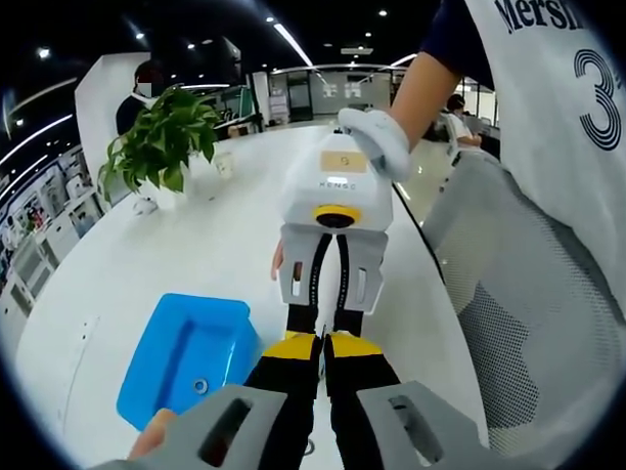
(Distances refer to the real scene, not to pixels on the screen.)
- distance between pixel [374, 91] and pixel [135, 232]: 254.9 in
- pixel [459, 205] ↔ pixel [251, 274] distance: 13.3 in
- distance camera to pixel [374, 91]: 195.6 in
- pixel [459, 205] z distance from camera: 11.0 in
